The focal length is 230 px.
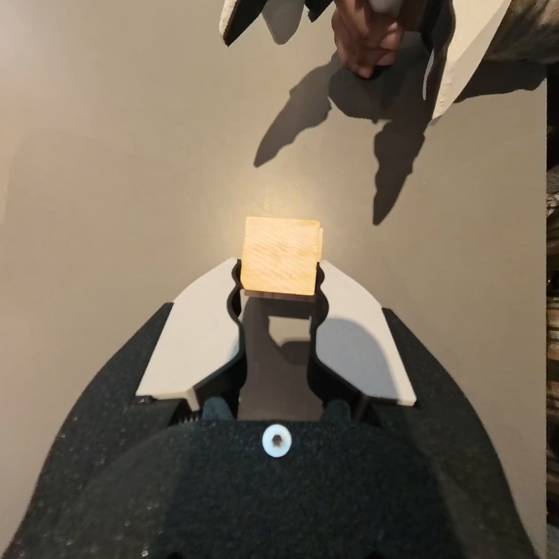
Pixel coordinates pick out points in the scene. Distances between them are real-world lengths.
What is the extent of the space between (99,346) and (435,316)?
30.0cm

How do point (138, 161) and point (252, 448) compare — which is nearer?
point (252, 448)

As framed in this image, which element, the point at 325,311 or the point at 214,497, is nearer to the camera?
the point at 214,497

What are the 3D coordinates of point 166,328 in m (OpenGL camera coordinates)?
(-0.039, -0.017, -0.080)

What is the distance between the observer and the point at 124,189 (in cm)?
22.0

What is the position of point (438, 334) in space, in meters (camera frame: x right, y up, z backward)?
(0.137, -0.047, -0.202)

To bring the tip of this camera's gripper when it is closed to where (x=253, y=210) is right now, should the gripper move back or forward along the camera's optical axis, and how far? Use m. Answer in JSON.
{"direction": "forward", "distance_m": 0.071}

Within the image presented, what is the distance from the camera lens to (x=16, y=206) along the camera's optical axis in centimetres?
22.3

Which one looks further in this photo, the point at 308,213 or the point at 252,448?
the point at 308,213

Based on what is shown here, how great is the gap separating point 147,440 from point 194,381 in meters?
0.017

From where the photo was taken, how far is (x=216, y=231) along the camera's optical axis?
21.5cm

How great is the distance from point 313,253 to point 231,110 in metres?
0.188

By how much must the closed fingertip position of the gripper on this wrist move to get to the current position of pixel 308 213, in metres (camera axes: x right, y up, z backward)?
(0.027, 0.050, -0.069)

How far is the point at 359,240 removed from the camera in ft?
0.686

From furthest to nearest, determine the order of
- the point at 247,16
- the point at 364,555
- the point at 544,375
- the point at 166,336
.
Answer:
the point at 544,375 → the point at 247,16 → the point at 166,336 → the point at 364,555

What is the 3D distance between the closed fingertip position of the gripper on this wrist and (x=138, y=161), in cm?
18.3

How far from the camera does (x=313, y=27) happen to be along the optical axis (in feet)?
0.727

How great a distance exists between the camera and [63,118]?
0.742ft

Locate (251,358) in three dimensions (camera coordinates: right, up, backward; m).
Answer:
(-0.025, -0.070, -0.207)

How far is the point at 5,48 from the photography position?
23.2cm

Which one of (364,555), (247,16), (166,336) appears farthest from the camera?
(247,16)

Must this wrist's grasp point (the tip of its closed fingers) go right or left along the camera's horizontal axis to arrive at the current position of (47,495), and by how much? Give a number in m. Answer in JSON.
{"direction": "left", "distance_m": 0.043}

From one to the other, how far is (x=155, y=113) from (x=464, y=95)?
28.6cm

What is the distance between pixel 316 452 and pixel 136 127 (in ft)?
0.949

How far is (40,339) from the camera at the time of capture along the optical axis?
21.5cm

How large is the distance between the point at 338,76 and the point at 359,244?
15.9 centimetres

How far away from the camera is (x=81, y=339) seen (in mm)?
214
